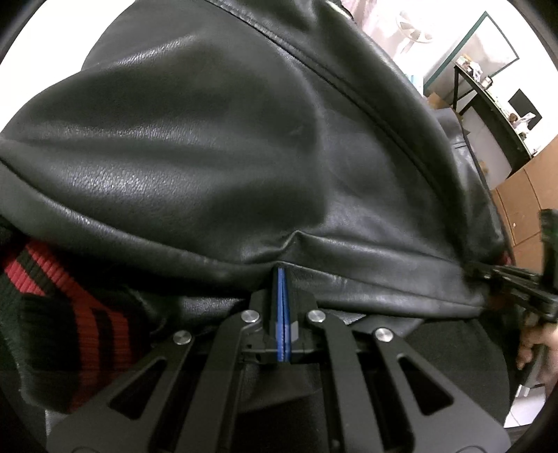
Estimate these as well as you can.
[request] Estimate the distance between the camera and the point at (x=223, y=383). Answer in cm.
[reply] 4.6 cm
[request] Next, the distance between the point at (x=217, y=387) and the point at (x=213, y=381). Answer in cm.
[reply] 0.2 cm
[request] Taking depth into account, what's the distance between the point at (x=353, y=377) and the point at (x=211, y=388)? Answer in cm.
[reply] 3.8 cm
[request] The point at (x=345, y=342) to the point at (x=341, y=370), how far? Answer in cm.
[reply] 1.3 cm
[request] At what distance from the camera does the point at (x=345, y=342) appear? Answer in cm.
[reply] 6.2 cm
